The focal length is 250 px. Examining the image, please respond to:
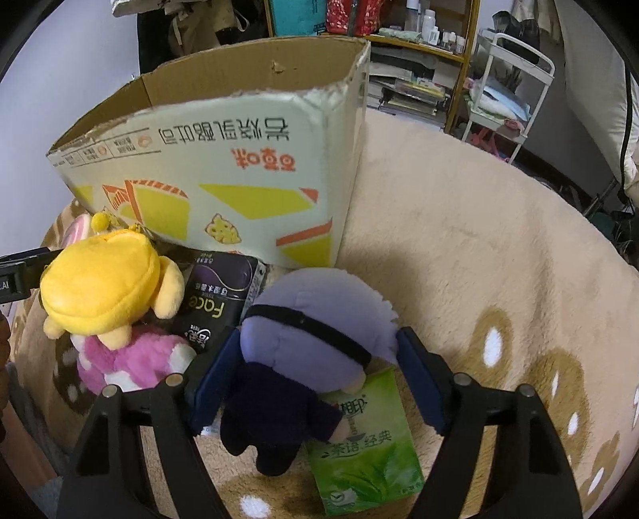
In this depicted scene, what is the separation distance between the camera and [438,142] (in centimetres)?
23.6

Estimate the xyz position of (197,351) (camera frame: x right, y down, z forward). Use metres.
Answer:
(-0.065, 0.046, 0.115)

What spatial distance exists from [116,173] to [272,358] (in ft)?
0.451

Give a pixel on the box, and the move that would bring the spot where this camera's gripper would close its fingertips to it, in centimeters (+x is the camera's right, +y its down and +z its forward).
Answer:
(224, 159), offset (-3.8, -7.8, -4.3)

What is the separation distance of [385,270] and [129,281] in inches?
6.04

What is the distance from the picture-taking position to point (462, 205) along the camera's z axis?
0.611ft

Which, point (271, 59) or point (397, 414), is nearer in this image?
point (397, 414)

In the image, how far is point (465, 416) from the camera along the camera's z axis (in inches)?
2.09

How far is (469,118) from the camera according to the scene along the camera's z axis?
1.713ft

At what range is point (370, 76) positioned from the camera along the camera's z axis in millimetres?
673

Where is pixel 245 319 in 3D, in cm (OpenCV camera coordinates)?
(-3.2, 2.4, 10.2)

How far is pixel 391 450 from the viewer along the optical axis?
0.087m

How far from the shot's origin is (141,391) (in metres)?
0.062

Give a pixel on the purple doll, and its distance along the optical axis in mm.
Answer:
(307, 351), 91 mm

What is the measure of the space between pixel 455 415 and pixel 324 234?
9.5cm

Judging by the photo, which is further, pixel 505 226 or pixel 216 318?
pixel 505 226

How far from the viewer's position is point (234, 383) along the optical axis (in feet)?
0.291

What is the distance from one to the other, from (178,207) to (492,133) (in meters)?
1.136

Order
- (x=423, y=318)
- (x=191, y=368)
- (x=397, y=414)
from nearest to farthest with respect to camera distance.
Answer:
(x=191, y=368) < (x=397, y=414) < (x=423, y=318)
